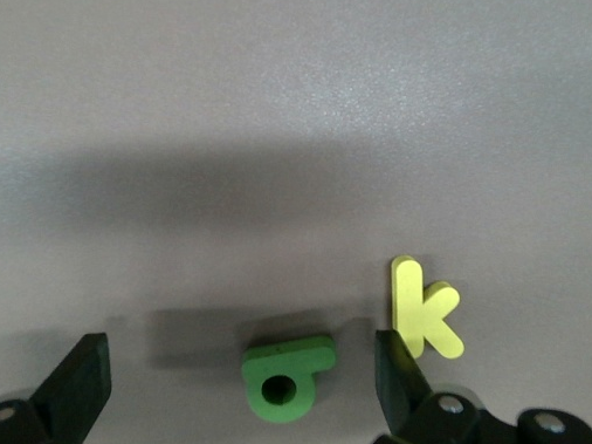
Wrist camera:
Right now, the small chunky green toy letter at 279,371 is 0.02 m from the gripper tips.
